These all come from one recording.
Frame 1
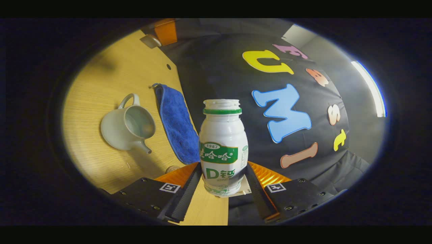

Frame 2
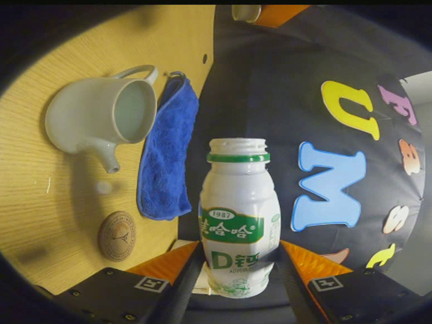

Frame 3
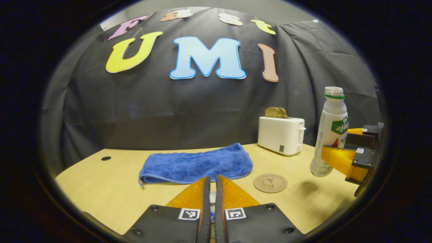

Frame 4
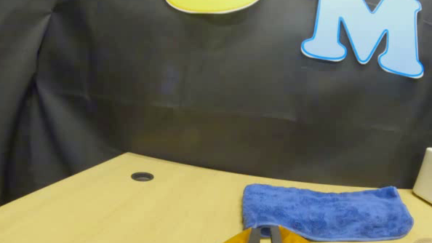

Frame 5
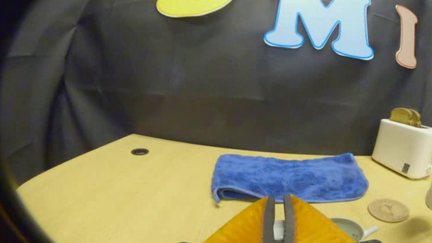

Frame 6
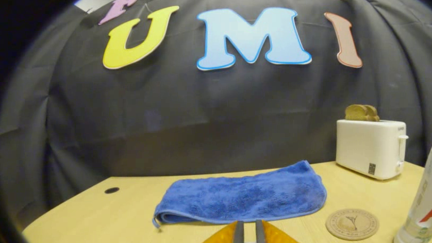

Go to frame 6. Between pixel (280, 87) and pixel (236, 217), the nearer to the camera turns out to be pixel (236, 217).
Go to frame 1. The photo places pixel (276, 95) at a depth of 46.0 cm.
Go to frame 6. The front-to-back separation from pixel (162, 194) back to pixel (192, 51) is 14.2 cm.
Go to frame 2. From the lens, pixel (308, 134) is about 49.5 cm away.
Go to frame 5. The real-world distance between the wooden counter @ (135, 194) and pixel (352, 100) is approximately 66.9 cm.
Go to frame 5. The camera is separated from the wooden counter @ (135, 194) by 32.0 cm.
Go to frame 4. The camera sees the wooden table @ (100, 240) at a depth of 26.6 cm.
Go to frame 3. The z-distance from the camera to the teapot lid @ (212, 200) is 8.0 cm.
